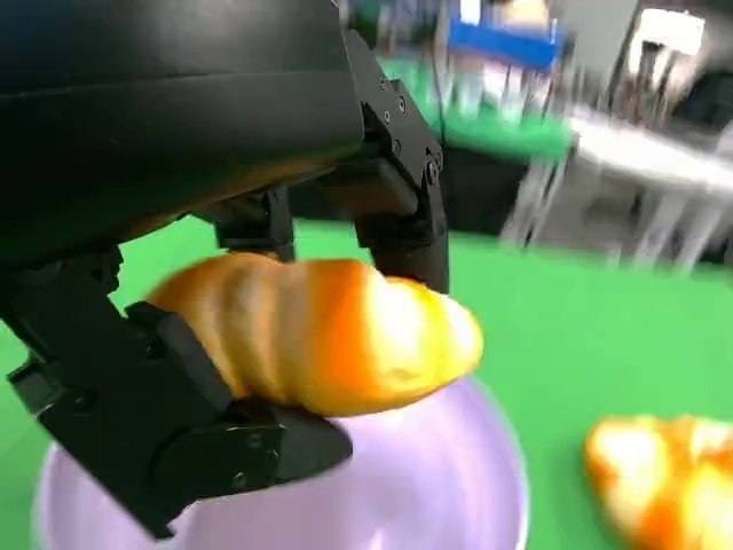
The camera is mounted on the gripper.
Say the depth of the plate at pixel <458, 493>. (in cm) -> The distance from the camera to the plate at pixel <458, 493> is 20.0 cm.
